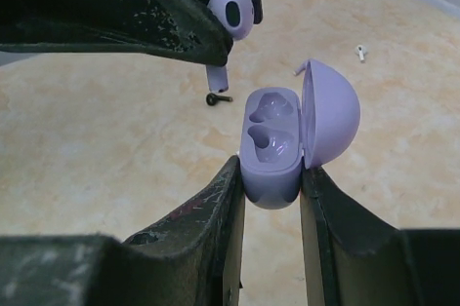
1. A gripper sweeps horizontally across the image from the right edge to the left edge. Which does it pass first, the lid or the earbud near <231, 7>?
The lid.
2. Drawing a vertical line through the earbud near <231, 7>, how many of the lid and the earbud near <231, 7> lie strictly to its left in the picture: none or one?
None.
